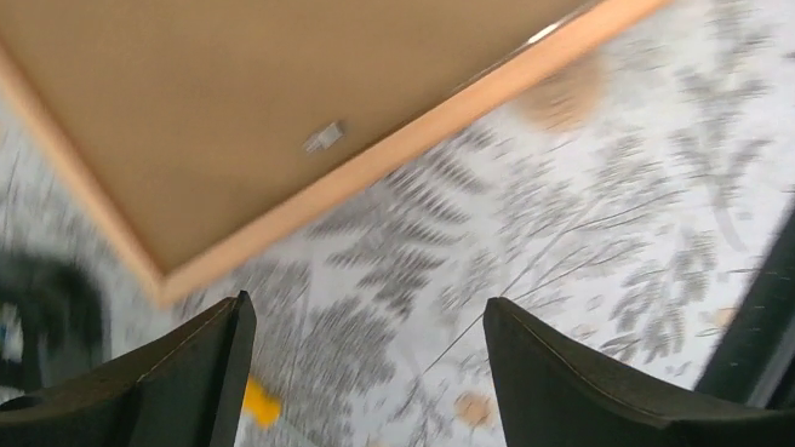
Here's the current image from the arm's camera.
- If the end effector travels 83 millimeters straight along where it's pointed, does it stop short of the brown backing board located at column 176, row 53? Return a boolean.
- true
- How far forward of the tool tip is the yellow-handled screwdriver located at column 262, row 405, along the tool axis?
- about 38 millimeters
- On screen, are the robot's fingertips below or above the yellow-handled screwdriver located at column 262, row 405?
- above
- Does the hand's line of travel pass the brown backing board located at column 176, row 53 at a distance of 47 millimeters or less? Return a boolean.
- false
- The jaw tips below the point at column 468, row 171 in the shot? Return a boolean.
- true
